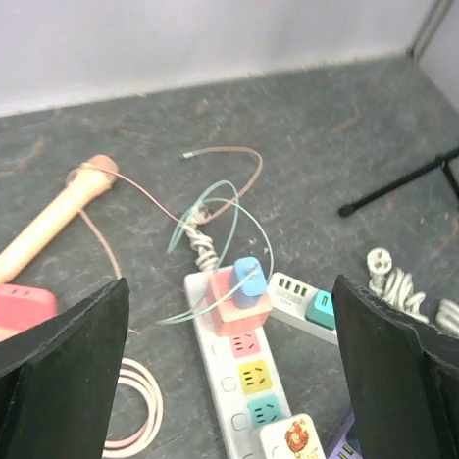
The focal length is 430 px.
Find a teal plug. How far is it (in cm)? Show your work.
Location: (321, 308)
Endpoints: (319, 290), (319, 326)
Size in pixels = 326 - 290 = 36 px
Actual size ≈ 4.5 cm
Distance from the camera = focal length × actual size / size in pixels = 430 × 4.5 / 36 = 53.8 cm
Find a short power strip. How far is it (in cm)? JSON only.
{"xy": [296, 292], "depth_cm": 54.9}
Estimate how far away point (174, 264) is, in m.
0.580
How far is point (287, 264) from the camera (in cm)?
60.6
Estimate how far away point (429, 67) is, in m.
0.901
